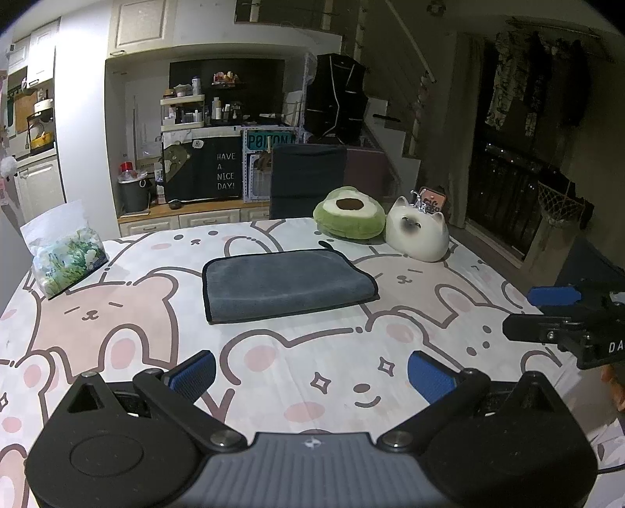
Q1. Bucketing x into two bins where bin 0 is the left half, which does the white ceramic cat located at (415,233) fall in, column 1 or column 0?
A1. Column 1

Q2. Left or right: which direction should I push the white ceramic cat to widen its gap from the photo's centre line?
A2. Right

